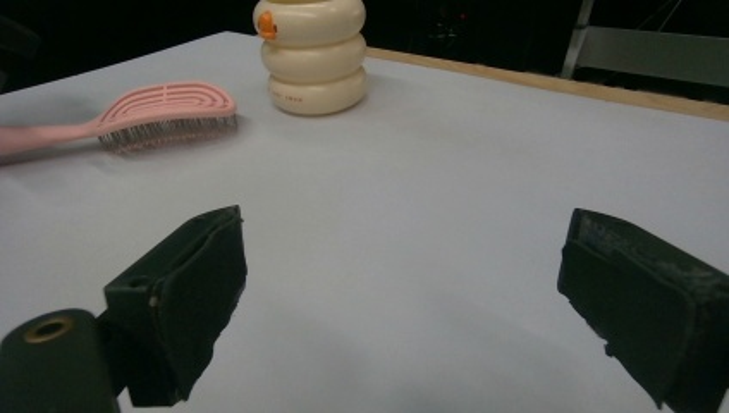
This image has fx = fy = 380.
Question: Compute the depth difference, pixel [104, 131] minus pixel [637, 365]. Use cm.
Answer: 23.3

Question: Tell me the distance from the viewpoint to pixel [324, 215]. Use cm.
Answer: 24.7

Question: What's the depth of pixel [645, 141] in this frame, in cm?
Answer: 29.9

Question: Next, the distance between pixel [468, 222] and pixel [324, 215]. Use cm.
Answer: 9.3

Question: Pixel [525, 197] is how far from the camera, in cm?
Answer: 25.1

Question: Tell me how far into the scene pixel [468, 222] sits, measured from the camera. Use cm.
Answer: 23.5

Question: Depth of pixel [327, 57] from the viewer, in cm?
Answer: 33.1

